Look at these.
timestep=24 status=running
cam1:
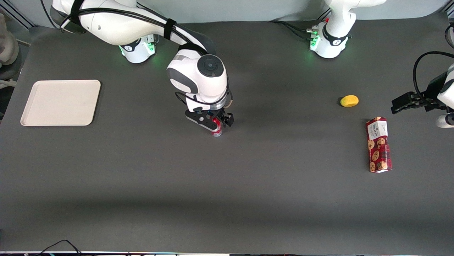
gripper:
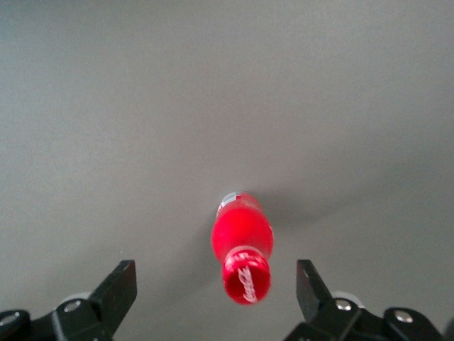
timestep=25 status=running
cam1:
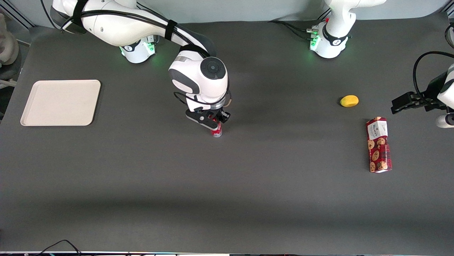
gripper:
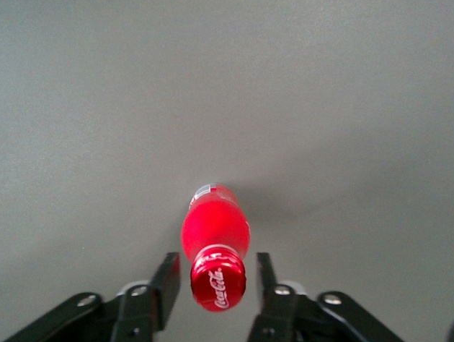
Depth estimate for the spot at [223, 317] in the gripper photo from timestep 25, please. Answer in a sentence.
The range from the camera to the spot at [223, 317] in the gripper photo from timestep 25 is 0.313 m.

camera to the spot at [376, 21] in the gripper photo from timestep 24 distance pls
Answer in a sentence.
The spot at [376, 21] in the gripper photo from timestep 24 sits 0.316 m from the camera.

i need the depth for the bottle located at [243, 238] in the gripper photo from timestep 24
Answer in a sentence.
From the lens, the bottle located at [243, 238] in the gripper photo from timestep 24 is about 0.192 m away.

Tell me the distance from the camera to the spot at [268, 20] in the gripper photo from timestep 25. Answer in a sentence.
The depth at the spot at [268, 20] in the gripper photo from timestep 25 is 0.294 m.

